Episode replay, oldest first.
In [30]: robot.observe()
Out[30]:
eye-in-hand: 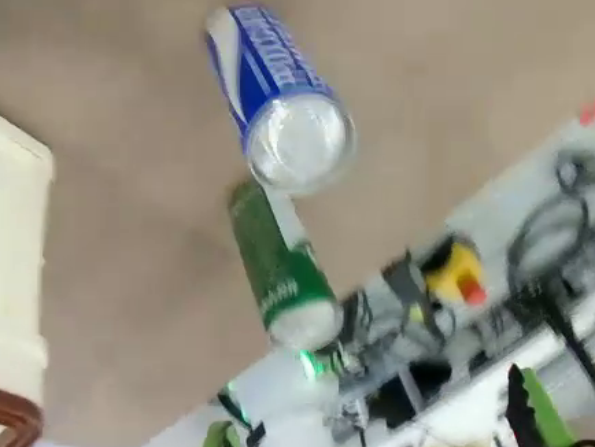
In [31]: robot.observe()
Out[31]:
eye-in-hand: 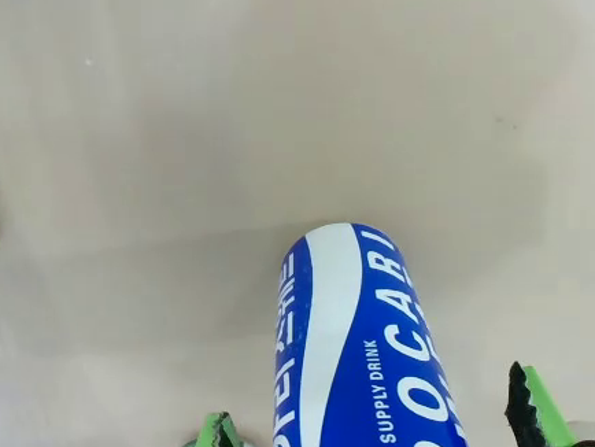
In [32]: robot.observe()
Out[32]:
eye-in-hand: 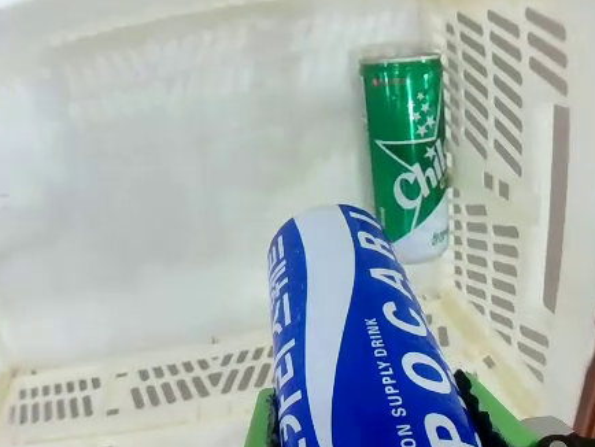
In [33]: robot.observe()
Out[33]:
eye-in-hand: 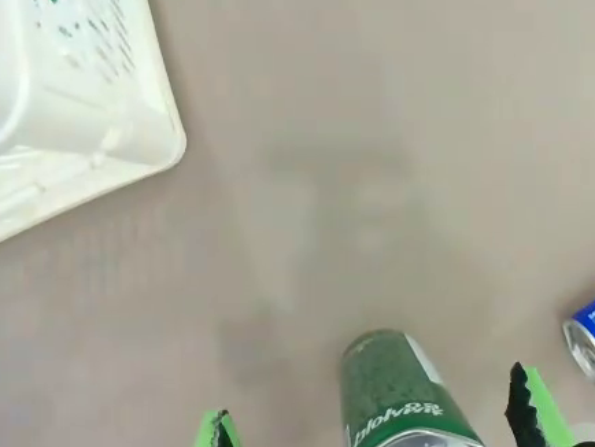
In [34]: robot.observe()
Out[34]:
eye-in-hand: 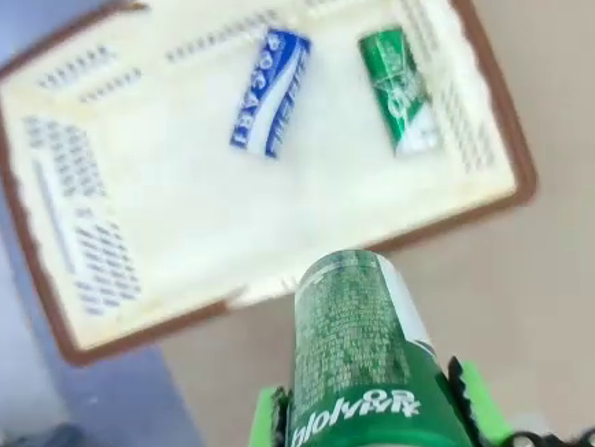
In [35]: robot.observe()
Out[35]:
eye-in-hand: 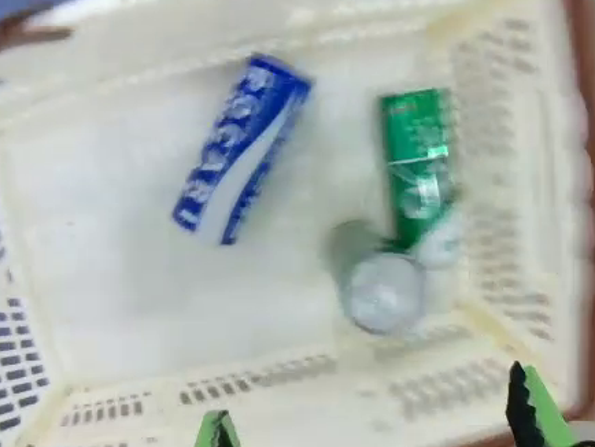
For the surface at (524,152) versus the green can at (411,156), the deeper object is the green can at (411,156).
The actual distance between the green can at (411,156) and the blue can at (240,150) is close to 4.7 in.
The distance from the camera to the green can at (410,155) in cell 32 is 11.5 in.
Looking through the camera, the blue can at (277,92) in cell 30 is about 8.0 in away.
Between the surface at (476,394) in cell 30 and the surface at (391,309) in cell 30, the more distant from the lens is the surface at (476,394) in cell 30.
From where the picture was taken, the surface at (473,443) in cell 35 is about 8.6 in away.
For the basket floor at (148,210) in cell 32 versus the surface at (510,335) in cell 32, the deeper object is the basket floor at (148,210) in cell 32.
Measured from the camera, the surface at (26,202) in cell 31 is 7.4 in away.
